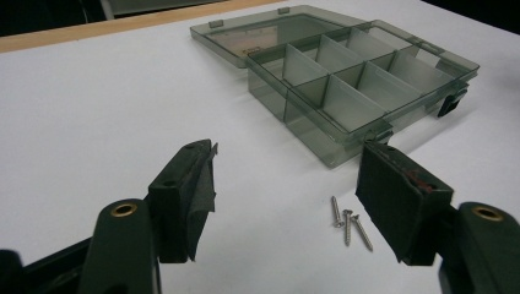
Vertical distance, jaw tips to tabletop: 0.08 m
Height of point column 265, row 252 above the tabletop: 0.00 m
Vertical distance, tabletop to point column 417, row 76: 0.03 m
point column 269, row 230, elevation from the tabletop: 0.00 m
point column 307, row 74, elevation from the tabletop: 0.03 m
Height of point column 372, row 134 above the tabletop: 0.03 m
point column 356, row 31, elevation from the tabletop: 0.04 m
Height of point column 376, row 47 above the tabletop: 0.04 m
